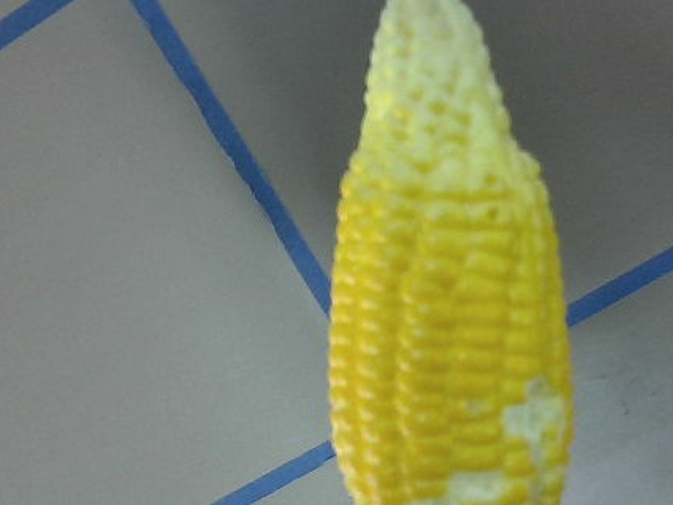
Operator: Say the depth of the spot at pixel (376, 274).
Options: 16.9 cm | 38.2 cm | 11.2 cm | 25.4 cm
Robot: 11.2 cm
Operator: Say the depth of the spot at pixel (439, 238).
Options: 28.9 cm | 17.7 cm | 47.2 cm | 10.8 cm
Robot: 10.8 cm
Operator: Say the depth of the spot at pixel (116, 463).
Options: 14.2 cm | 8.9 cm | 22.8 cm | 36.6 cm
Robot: 36.6 cm
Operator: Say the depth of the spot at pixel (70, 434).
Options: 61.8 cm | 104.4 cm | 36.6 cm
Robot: 36.6 cm
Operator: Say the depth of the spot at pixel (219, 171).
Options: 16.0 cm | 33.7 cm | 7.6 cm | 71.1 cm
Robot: 33.7 cm
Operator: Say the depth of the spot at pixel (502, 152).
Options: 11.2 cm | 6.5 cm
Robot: 11.2 cm
